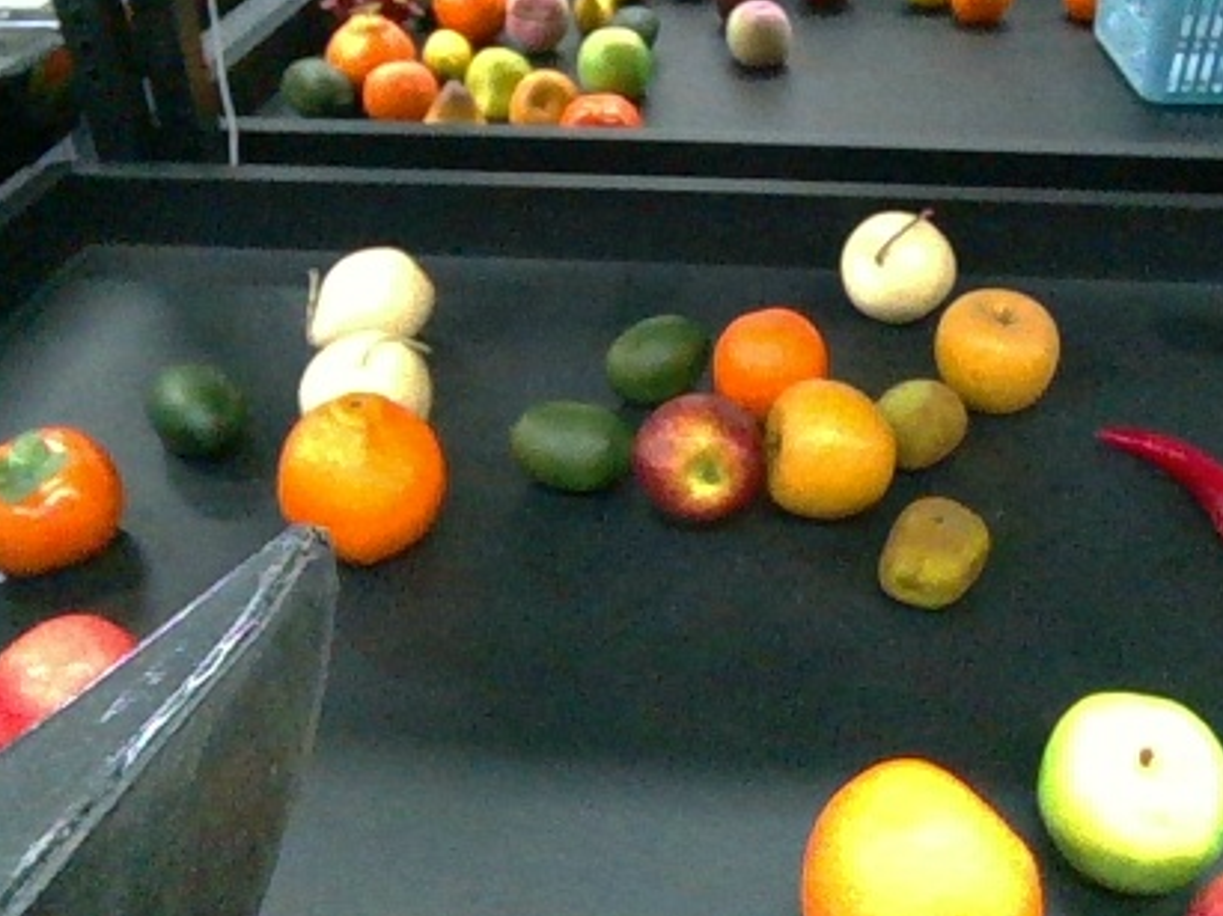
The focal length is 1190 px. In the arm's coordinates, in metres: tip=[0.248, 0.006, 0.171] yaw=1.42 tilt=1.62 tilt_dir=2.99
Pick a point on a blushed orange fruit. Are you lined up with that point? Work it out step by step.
Blushed orange fruit: pixel (920, 875)
Going straight down, the gripper lands: below the image
Offset right in the image ≈ 0.061 m
Offset up in the image ≈ 0.228 m
Image right, in the arm's axes = (cos(yaw), sin(yaw)) = (cos(1.42), sin(1.42)) = (0.150, 0.989)
Image up, in the arm's axes = (-sin(yaw), cos(yaw)) = (-0.989, 0.150)
Move = offset right × image right + offset up × image up = 0.061 × (0.150, 0.989) + 0.228 × (-0.989, 0.150) = (-0.216, 0.095) m
Goal = tip + move = (0.248, 0.006) + (-0.216, 0.095) = (0.032, 0.101) m
Distance to move = √((-0.216)² + 0.095²) = 0.236 m
Lined up (within 0.02 m)? 0.236 ≥ 0.02, so no
